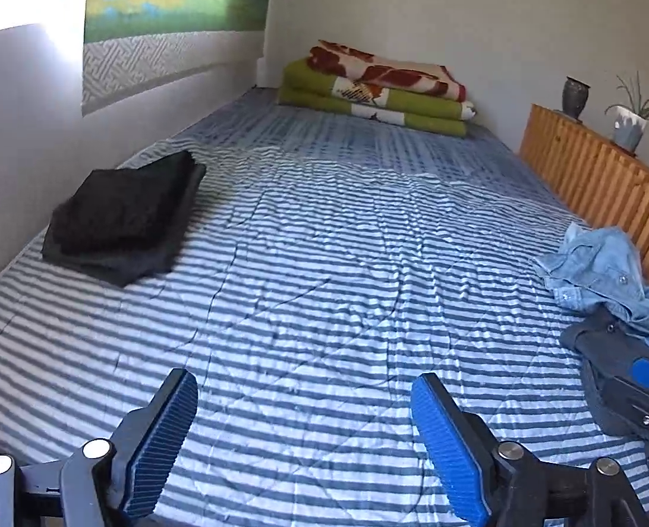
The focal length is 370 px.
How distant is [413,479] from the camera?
0.333m

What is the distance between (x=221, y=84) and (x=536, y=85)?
1685 millimetres

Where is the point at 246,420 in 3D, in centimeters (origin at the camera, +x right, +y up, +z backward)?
(-8.5, -17.5, -37.4)

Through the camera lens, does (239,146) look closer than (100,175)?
No

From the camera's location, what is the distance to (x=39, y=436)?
298 millimetres

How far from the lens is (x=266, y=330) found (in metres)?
0.494

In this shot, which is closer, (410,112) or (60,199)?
(60,199)

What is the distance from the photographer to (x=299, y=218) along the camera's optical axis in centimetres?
75.4

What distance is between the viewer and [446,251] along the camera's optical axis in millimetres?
730

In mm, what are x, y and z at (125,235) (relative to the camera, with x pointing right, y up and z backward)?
(-335, 50, -556)

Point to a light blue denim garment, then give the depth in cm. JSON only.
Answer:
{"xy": [606, 270], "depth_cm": 67.4}

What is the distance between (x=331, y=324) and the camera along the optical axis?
0.516 m

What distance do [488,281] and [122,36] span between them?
0.993 metres

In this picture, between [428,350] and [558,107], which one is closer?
[428,350]

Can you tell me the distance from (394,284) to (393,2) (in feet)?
6.123

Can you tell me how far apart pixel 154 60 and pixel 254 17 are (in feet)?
3.466

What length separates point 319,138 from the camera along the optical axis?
127.7 centimetres

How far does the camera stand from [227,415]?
376mm
